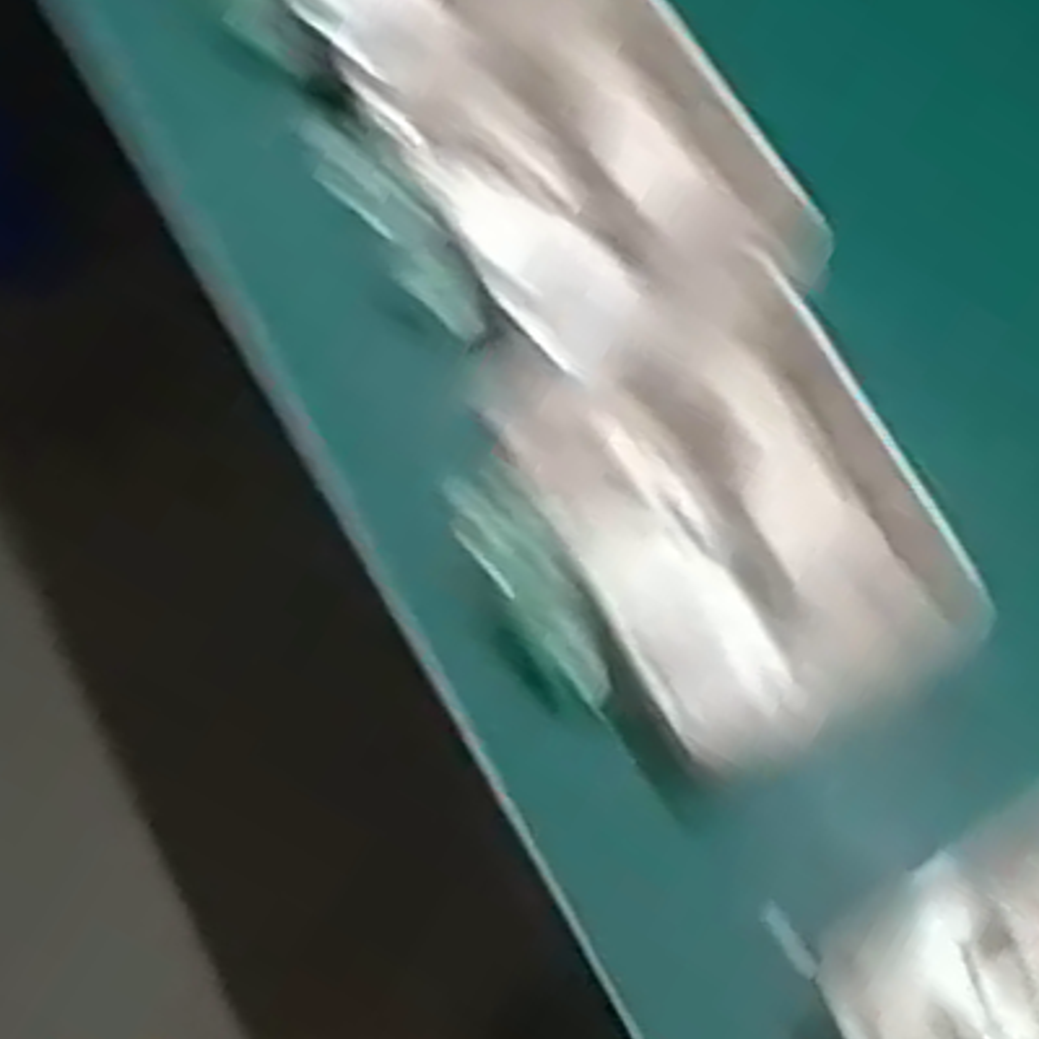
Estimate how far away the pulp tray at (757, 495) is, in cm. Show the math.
Edge pixels: (520, 337), (779, 767)
Physical span ≈ 15.1 cm
Span in pixels = sqrt((779 - 520)^2 + (767 - 337)^2) = 502 px
Focal length ≈ 1810 px
Distance from the camera = focal length * physical span / span in pixels = 1810 * 15.1 / 502 = 54.4 cm
